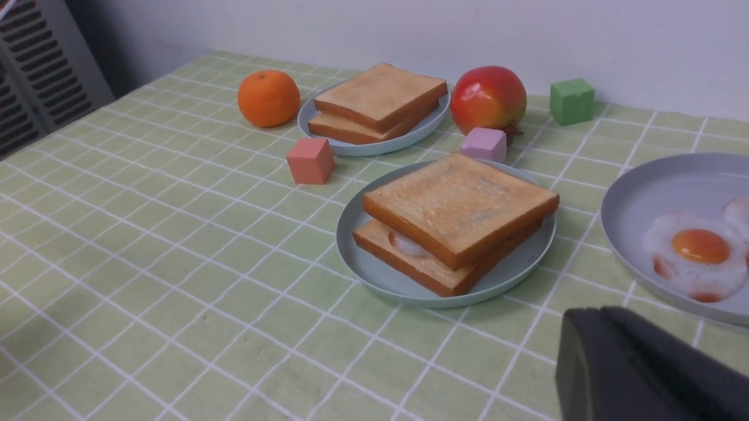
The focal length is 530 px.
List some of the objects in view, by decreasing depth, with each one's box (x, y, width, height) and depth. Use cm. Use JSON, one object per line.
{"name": "orange fruit", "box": [238, 70, 63, 58], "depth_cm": 65.6}
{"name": "toast sandwich", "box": [308, 101, 131, 44], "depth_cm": 63.3}
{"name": "toast sandwich", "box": [314, 63, 134, 70], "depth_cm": 62.0}
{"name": "round gray plate", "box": [297, 82, 154, 75], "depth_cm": 59.2}
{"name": "green cube", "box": [549, 78, 46, 48], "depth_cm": 56.5}
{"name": "red cube", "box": [286, 138, 49, 47], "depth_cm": 54.9}
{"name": "red apple", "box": [450, 65, 77, 72], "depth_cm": 52.6}
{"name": "pink cube", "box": [460, 127, 47, 36], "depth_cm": 51.3}
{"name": "round gray plate", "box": [601, 153, 148, 172], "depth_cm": 46.3}
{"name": "toast sandwich", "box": [353, 219, 189, 78], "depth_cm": 45.2}
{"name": "round gray plate", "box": [336, 161, 220, 147], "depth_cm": 44.2}
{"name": "toast sandwich", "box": [363, 152, 196, 119], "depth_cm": 42.6}
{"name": "fried egg", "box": [642, 212, 107, 91], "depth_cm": 38.7}

